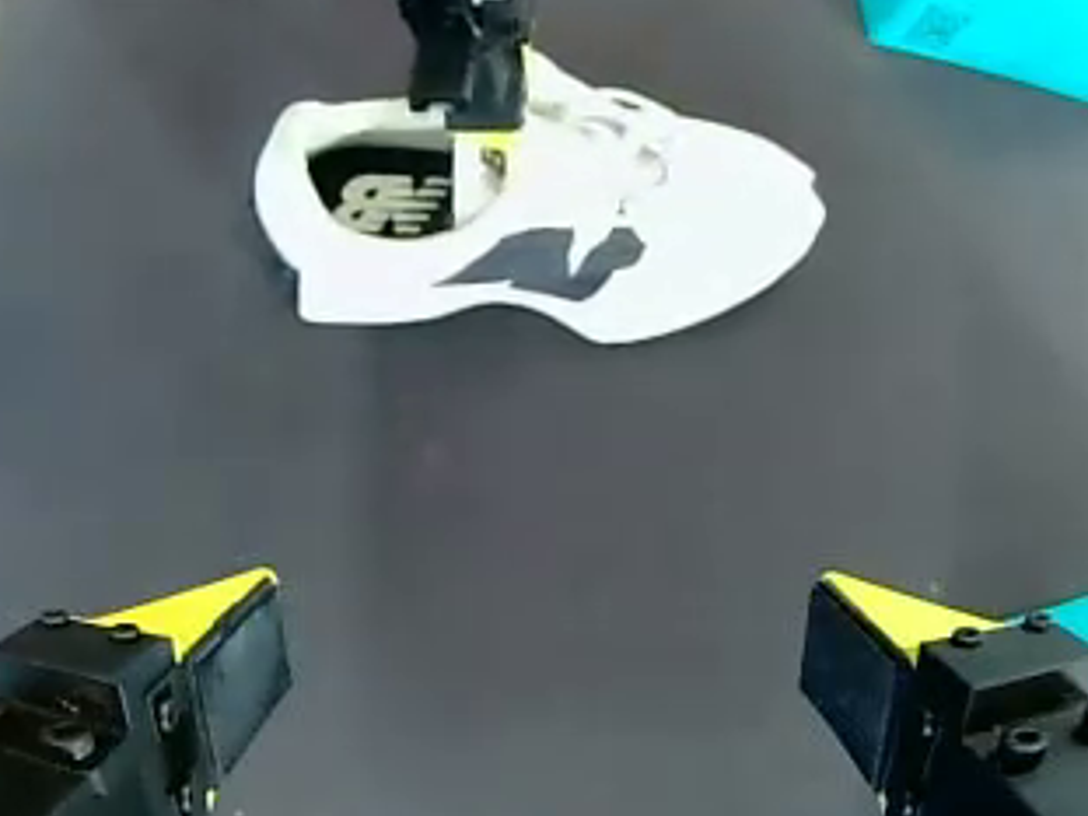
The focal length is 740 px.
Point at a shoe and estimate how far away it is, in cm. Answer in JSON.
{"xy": [589, 211], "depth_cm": 32.2}
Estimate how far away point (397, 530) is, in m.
0.352
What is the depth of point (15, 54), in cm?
39.5
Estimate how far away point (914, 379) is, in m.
0.413
